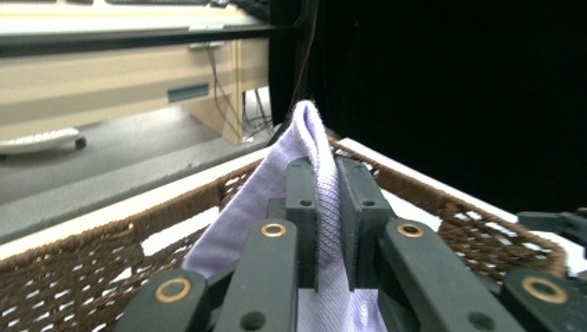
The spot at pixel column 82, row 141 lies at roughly 165.9 cm from the camera.
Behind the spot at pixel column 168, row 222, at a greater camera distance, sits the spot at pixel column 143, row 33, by 78.5 cm.
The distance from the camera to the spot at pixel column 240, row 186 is 31.4 cm.
